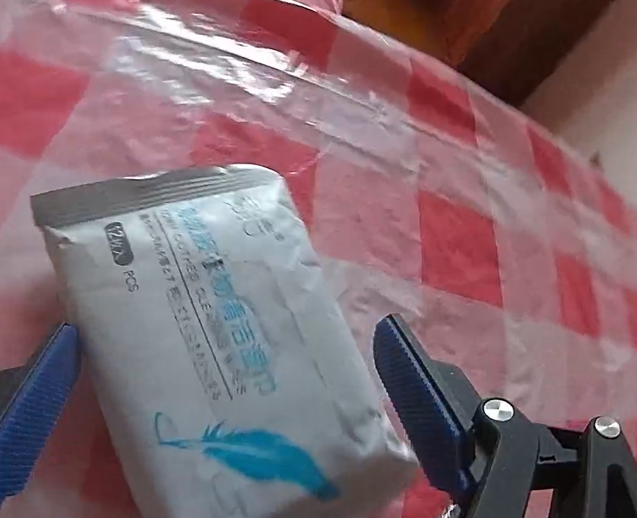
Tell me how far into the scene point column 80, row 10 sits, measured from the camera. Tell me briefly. The camera is separated from point column 80, row 10 by 17.5 centimeters.
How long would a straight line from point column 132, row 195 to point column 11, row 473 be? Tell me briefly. Measured point to point, point column 132, row 195 and point column 11, row 473 are 8.8 centimeters apart.
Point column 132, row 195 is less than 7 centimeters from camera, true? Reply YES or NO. NO
